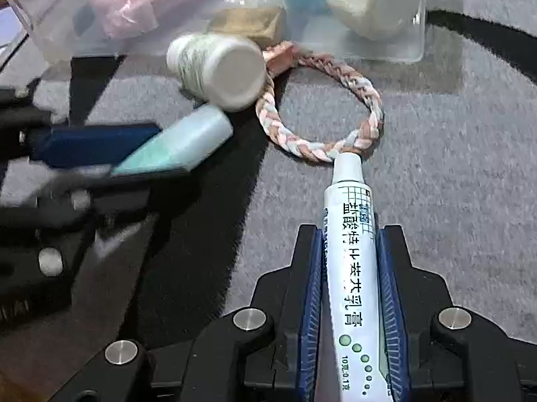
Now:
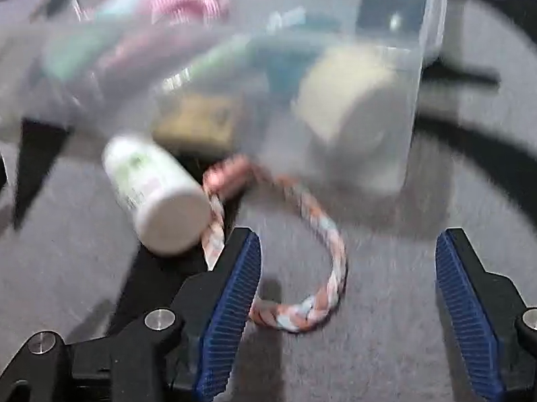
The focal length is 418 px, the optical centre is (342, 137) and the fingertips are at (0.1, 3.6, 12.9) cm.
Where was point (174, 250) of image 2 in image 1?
[236, 103]
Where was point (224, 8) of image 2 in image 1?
out of view
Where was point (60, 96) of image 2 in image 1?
[112, 30]
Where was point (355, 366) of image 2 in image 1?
[398, 186]
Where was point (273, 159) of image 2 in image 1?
[312, 46]
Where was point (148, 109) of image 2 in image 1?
[196, 25]
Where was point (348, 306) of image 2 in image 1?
[387, 141]
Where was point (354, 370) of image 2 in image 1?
[398, 189]
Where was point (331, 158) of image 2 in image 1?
[362, 37]
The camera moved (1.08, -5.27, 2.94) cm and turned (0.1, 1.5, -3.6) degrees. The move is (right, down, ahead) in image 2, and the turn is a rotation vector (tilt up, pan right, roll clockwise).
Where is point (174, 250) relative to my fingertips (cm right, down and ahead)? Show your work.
Match in image 1: (236, 103)
Lens distortion: noticeable, but triangulation still works here
Without the rotation = (236, 103) rotated by (-0.1, -1.5, 3.6) degrees = (227, 97)
Shift in y = 97 − 250 = -153 px
Pixels from centre = 97 − 137 = -40 px
Depth = (focal length × move down − pixels from centre × move ahead) / shift = (418 × (-5.27) − (-40) × 2.94) / (-153) = (-2202.86 − (-117.6)) / (-153) = -2085.26 / (-153) = 13.6 cm
Right of the camera ≈ -6.0 cm
Down from the camera ≈ 4.0 cm
From the fingertips = (right, down, depth) − fingertips = (-6.0, 4.0, 13.6) − (0.1, 3.6, 12.9) = (-6.1, 0.4, 0.7) cm
Is that point where the fingertips would close? no
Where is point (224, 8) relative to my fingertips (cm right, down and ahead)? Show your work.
Match in image 1: out of view, so can't triangulate
Estimated depth ≈ 22.9 cm
Right of the camera ≈ -6.9 cm
Down from the camera ≈ -7.5 cm
From the fingertips = (right, down, depth) − fingertips = (-6.9, -7.5, 22.9) − (0.1, 3.6, 12.9) = (-7.0, -11.1, 10.0) cm
Is that point where the fingertips would close? no
